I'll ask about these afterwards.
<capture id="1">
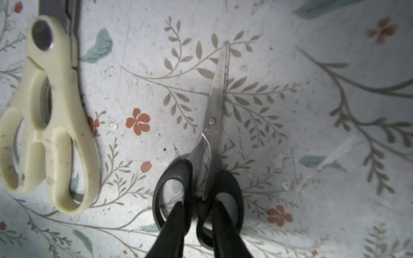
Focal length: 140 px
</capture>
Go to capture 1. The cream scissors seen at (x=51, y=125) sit 93mm from the camera.
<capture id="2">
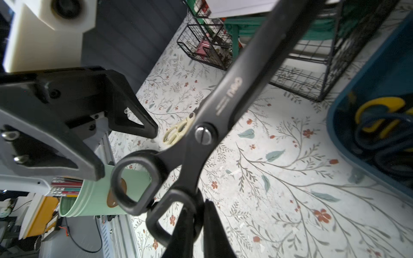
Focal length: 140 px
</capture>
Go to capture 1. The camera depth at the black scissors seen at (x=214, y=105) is 84mm.
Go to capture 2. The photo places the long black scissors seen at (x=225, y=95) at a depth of 55mm.
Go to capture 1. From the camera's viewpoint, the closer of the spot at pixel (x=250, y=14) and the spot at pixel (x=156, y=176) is the spot at pixel (x=250, y=14).
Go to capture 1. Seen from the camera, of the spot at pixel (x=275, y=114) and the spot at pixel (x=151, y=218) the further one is the spot at pixel (x=151, y=218).
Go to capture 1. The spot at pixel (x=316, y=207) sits 85mm from the camera.
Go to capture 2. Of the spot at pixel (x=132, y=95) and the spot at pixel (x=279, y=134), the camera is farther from the spot at pixel (x=279, y=134).
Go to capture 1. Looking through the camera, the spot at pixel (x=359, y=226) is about 83mm away.
